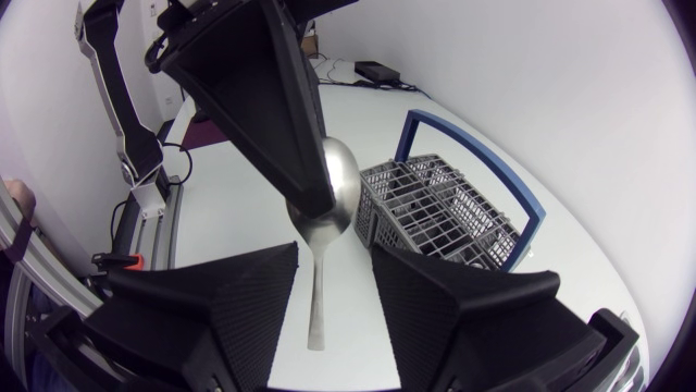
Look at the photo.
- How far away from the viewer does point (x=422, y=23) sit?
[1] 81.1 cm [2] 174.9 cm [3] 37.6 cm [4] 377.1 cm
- [1]
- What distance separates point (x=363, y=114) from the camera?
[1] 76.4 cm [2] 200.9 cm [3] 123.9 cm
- [1]
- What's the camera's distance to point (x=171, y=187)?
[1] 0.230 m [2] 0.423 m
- [2]
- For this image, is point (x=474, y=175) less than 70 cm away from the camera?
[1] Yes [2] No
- [1]
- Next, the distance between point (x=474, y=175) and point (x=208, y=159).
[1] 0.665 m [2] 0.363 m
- [1]
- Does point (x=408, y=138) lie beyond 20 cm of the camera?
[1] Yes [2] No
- [1]
